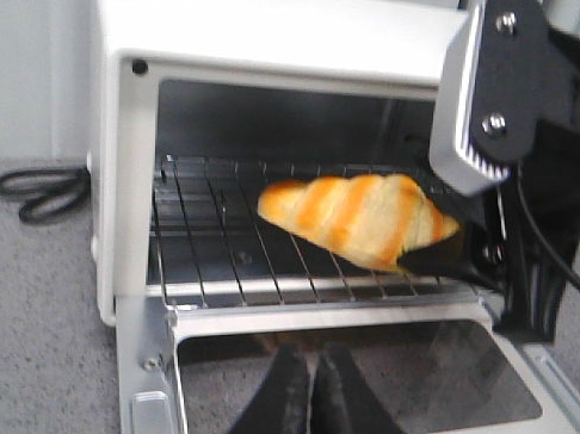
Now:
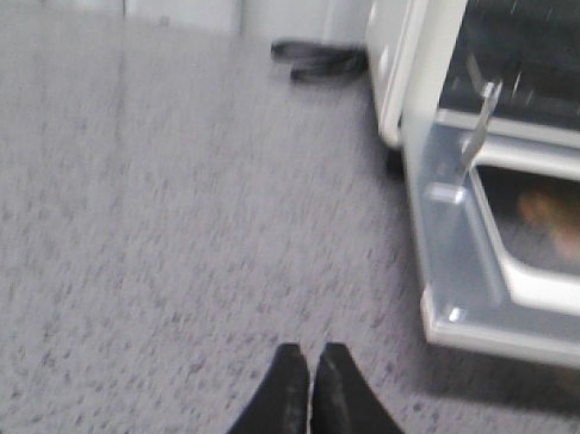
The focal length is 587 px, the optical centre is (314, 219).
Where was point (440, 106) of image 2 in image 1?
[149, 284]
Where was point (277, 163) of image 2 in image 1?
[7, 351]
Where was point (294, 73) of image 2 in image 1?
[22, 212]
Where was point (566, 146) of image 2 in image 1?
[255, 296]
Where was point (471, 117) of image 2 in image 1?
[176, 287]
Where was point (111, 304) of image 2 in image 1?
out of view
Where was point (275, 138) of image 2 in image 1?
[3, 315]
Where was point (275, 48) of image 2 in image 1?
out of view
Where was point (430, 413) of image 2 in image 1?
out of view
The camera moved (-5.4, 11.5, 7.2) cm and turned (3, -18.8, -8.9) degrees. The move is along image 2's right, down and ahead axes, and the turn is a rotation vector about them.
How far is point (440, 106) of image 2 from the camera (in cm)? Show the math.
Match in image 1: (149, 284)
Lens distortion: small
Corrected for the turn = (149, 284) rotated by (-3, 18.8, 8.9) degrees = (335, 302)
Shift in y = 302 − 106 = 196 px
Pixels from centre = 302 − 219 = 83 px
Depth = (focal length × move down − pixels from centre × move ahead) / shift = (587 × 11.5 − 83 × 7.2) / 196 = (6750.5 − 597.6) / 196 = 6152.9 / 196 = 31.4 cm
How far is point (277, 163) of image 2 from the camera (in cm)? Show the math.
Match in image 1: (7, 351)
Lens distortion: small
Corrected for the turn = (7, 351) rotated by (-3, 18.8, 8.9) degrees = (204, 337)
Shift in y = 337 − 163 = 174 px
Pixels from centre = 337 − 219 = 118 px
Depth = (focal length × move down − pixels from centre × move ahead) / shift = (587 × 11.5 − 118 × 7.2) / 174 = (6750.5 − 849.6) / 174 = 5900.9 / 174 = 33.9 cm
